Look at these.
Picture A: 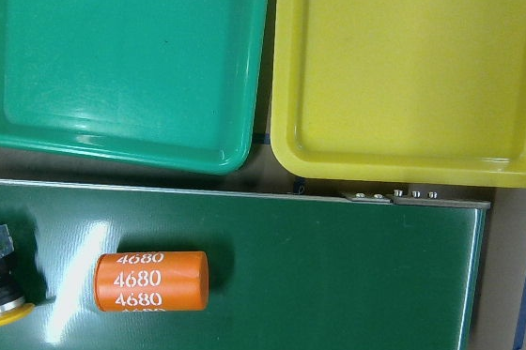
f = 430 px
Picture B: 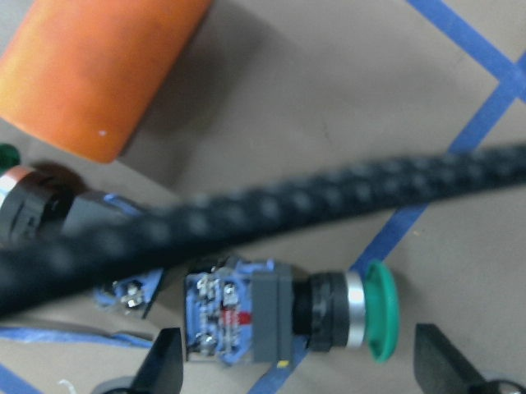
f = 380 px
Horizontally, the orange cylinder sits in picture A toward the left.
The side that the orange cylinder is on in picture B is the left.
